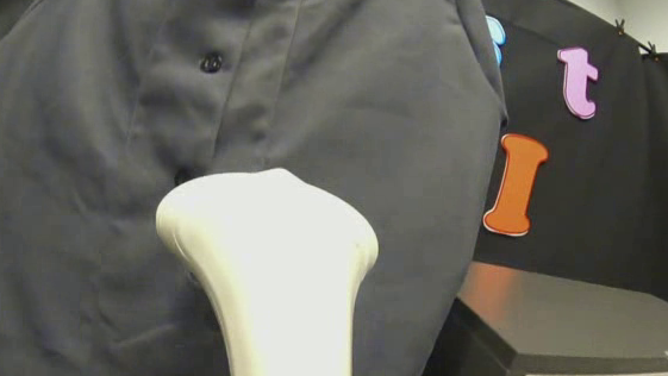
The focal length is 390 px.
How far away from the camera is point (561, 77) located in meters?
1.127

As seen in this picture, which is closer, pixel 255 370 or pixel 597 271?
pixel 255 370

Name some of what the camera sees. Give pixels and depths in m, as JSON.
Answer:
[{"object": "grey shirt", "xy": [250, 110], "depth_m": 0.276}, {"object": "garment steamer", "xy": [278, 351], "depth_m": 0.108}, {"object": "cabinet", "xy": [599, 375], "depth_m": 0.234}]

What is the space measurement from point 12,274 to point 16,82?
18.2 cm

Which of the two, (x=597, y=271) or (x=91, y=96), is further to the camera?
(x=597, y=271)

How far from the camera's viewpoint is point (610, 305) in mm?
444

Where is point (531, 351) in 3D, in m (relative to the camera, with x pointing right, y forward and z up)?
(0.143, 0.226, -0.123)

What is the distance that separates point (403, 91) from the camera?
0.297m

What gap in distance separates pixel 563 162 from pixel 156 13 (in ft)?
4.044

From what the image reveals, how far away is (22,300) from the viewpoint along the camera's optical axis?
229 millimetres

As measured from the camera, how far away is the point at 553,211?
3.690 feet

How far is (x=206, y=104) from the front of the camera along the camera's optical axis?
26.6cm

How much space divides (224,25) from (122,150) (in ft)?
0.446

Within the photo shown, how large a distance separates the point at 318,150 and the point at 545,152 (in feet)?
3.552

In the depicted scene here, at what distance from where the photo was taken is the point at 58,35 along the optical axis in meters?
0.248

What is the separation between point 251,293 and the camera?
0.390 feet

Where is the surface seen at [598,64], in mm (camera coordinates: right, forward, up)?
(996, 1162, 596)

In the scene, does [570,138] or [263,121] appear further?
[570,138]
